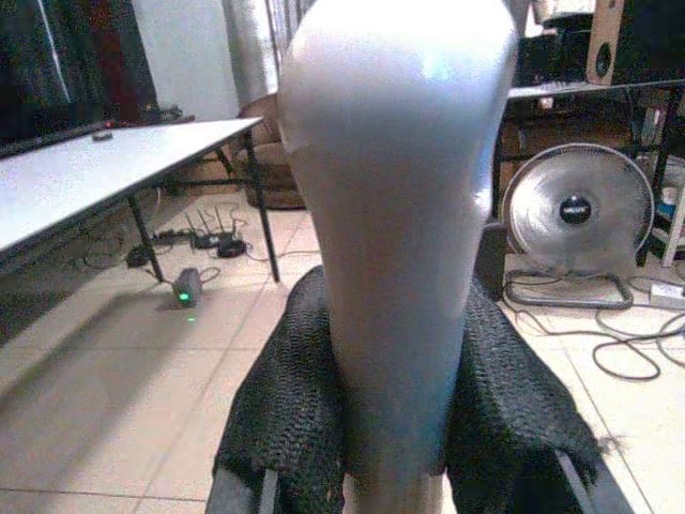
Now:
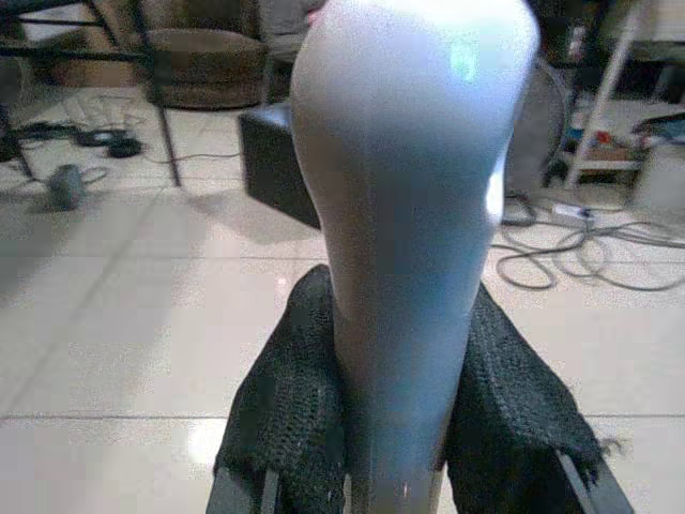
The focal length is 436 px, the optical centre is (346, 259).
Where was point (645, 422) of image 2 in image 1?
out of view
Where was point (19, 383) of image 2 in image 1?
[152, 466]
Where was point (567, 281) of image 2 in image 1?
[675, 370]
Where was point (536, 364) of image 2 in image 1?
on the gripper
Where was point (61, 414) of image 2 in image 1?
[184, 497]
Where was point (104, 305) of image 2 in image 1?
[218, 395]
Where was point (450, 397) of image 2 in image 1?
on the gripper
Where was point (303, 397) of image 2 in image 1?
on the gripper
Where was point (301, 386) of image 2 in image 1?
on the gripper
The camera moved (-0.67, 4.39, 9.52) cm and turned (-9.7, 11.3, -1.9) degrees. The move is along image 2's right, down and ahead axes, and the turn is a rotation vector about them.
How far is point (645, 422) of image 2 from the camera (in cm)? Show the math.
Same point in image 1: out of view, so can't triangulate
Depth ≈ 84.2 cm
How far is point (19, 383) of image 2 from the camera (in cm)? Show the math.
Same point in image 1: (152, 466)
Lens distortion: small
With the camera's turn undone = (152, 466) rotated by (9.7, -11.3, 1.9) degrees = (49, 391)
Shift in x = 49 - 19 = 30 px
Pixels from centre = 49 - 346 = -297 px
Depth = (focal length × move right - pixels from centre × move ahead) / shift = (436 × (-0.67) - (-297) × 9.52) / 30 = (-292.12 - (-2827.44)) / 30 = 2535.32 / 30 = 84.5 cm
